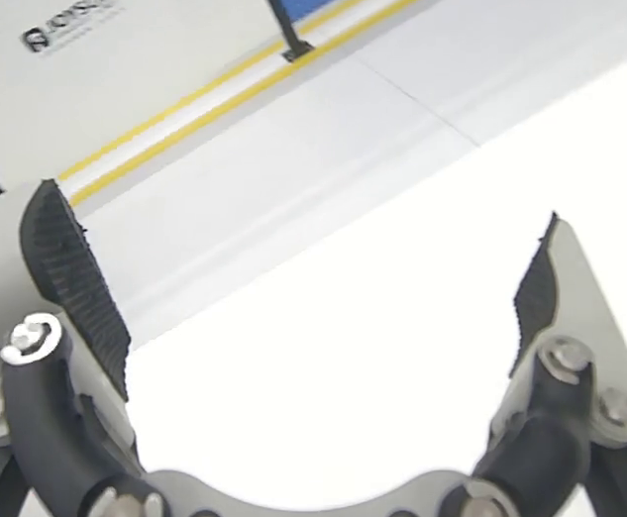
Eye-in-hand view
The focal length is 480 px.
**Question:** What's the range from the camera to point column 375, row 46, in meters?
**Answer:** about 1.809 m

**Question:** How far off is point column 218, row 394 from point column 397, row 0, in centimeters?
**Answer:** about 202.5 cm

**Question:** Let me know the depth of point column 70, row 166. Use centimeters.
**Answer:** about 212.7 cm

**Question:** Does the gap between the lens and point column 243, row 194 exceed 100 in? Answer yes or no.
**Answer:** no

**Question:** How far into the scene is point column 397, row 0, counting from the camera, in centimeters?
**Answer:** about 195.9 cm

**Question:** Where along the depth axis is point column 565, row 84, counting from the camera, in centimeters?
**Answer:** about 131.5 cm

